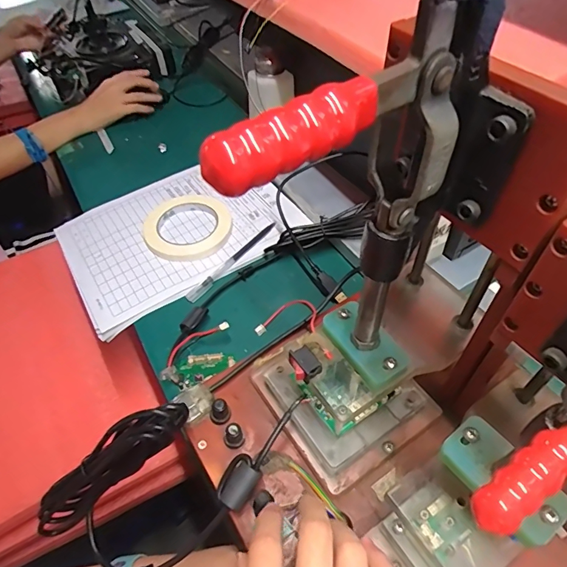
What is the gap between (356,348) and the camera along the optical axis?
288 millimetres

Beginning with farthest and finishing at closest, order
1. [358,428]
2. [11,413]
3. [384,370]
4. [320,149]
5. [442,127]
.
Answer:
[11,413] → [358,428] → [384,370] → [442,127] → [320,149]

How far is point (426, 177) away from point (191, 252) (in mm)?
400

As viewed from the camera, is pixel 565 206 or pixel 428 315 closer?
pixel 565 206

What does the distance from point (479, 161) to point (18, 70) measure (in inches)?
44.60

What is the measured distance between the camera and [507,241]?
7.83 inches

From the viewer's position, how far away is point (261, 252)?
0.539m

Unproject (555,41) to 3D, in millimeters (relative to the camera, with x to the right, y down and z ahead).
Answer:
(237, -211, 376)

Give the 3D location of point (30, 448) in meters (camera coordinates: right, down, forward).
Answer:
(-0.325, 0.212, 0.551)

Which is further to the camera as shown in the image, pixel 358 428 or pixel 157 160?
pixel 157 160

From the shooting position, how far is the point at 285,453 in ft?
1.051

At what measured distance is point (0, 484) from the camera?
0.523 meters

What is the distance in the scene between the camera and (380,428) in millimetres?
312

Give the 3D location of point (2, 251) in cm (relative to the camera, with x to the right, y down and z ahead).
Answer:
(-52.3, -5.9, 80.2)

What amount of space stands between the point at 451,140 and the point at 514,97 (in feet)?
0.101

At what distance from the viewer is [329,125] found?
138mm

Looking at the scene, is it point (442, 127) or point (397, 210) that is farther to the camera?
point (397, 210)

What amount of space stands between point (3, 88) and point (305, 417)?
3.539ft

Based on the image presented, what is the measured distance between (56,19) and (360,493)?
880 millimetres

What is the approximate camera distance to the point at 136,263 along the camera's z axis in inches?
20.78

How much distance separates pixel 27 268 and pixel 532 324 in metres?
0.750

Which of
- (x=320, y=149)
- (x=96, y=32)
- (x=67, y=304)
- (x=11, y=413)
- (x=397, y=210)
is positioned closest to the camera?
(x=320, y=149)

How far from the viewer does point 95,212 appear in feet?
1.938
